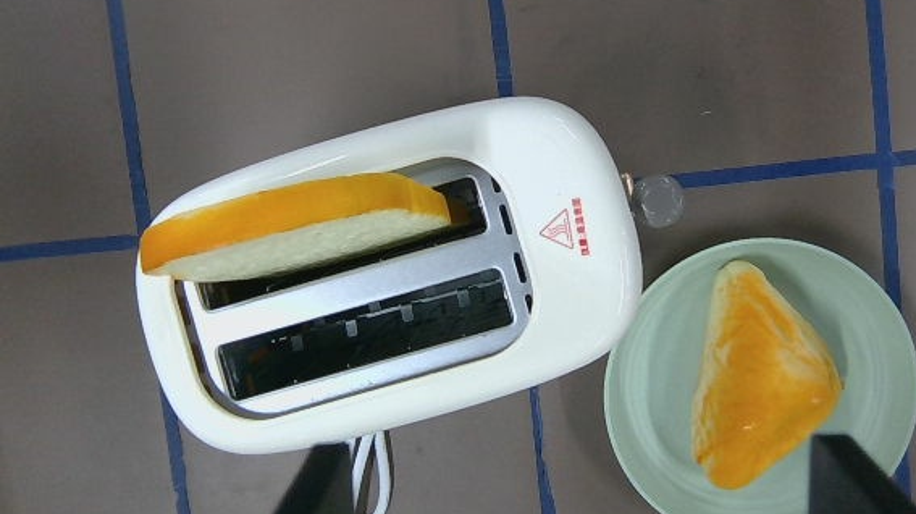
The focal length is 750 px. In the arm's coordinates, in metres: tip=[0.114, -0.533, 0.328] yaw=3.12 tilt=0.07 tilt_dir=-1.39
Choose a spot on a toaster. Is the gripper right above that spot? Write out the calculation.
Toaster: pixel (464, 315)
Where the gripper would land: (555, 309)
Gap right in the picture ≈ -0.041 m
Gap up in the picture ≈ -0.006 m
Picture right, in the arm's axes = (cos(yaw), sin(yaw)) = (cos(3.12), sin(3.12)) = (-1.000, 0.022)
Picture up, in the arm's axes = (-sin(yaw), cos(yaw)) = (-0.022, -1.000)
Move = gap right · picture right + gap up · picture up = -0.041 · (-1.000, 0.022) + (-0.006) · (-0.022, -1.000) = (0.041, 0.005) m
Goal = tip + move = (0.114, -0.533) + (0.041, 0.005) = (0.155, -0.528) m
Length of the move = √(0.041² + 0.005²) = 0.041 m
Lined up (within 0.02 m)? 0.041 ≥ 0.02, so no
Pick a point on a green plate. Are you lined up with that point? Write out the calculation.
Green plate: pixel (655, 364)
Where the gripper would land: (555, 309)
Gap right in the picture ≈ 0.070 m
Gap up in the picture ≈ -0.071 m
Picture right, in the arm's axes = (cos(yaw), sin(yaw)) = (cos(3.12), sin(3.12)) = (-1.000, 0.022)
Picture up, in the arm's axes = (-sin(yaw), cos(yaw)) = (-0.022, -1.000)
Move = gap right · picture right + gap up · picture up = 0.070 · (-1.000, 0.022) + (-0.071) · (-0.022, -1.000) = (-0.068, 0.073) m
Goal = tip + move = (0.114, -0.533) + (-0.068, 0.073) = (0.046, -0.460) m
Length of the move = √((-0.068)² + 0.073²) = 0.100 m
Lined up (within 0.02 m)? 0.100 ≥ 0.02, so no
